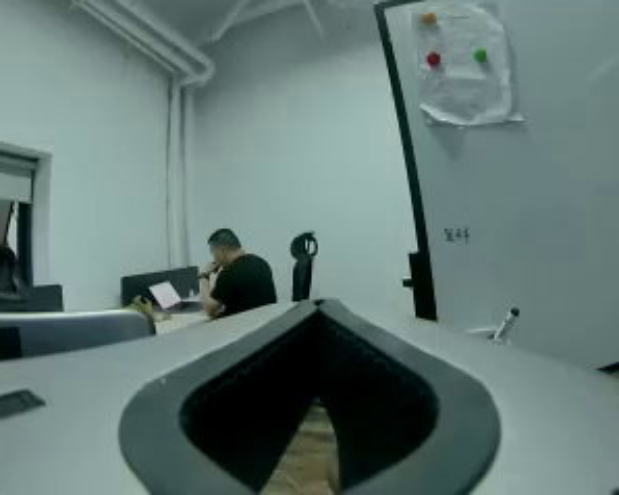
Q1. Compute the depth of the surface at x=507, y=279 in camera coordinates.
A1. Approximately 1.8 ft.

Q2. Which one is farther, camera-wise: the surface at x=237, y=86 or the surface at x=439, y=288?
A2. I'd go with the surface at x=237, y=86.

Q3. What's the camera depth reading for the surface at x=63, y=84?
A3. Looks like 5.5 ft.

